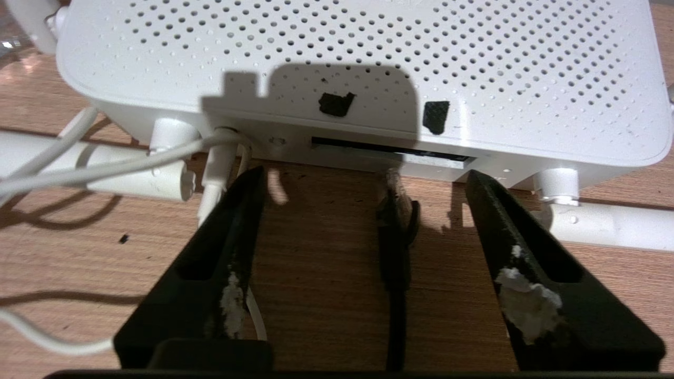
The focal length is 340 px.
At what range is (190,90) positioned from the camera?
0.101 meters

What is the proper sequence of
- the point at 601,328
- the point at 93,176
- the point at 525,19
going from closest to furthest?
the point at 601,328
the point at 93,176
the point at 525,19

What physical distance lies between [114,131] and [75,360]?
78 mm

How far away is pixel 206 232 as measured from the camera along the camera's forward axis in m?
0.084

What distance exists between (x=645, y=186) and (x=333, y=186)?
0.131 meters

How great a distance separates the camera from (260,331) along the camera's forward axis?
0.115 metres

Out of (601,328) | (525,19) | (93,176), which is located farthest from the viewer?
(525,19)

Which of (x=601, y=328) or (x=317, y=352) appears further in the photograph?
(x=317, y=352)

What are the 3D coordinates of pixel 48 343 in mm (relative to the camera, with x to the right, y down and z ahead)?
(-90, 46, 106)

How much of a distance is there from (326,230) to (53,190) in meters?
0.101

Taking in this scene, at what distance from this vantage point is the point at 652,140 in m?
0.110

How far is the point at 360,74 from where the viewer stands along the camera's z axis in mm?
105

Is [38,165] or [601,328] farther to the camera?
[38,165]

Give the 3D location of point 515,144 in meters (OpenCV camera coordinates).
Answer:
(0.055, -0.015, 0.105)

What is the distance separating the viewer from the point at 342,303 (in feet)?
0.396

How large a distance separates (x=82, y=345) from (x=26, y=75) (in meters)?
0.108

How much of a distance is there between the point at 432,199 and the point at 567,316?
0.071 m

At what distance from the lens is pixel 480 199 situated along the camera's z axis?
107 millimetres

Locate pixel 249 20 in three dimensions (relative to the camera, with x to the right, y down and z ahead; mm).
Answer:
(-28, -55, 108)

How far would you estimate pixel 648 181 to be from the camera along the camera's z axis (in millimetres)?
143

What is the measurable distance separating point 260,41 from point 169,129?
0.129ft

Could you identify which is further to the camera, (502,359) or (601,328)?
(502,359)

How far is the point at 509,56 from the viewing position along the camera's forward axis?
4.40 inches
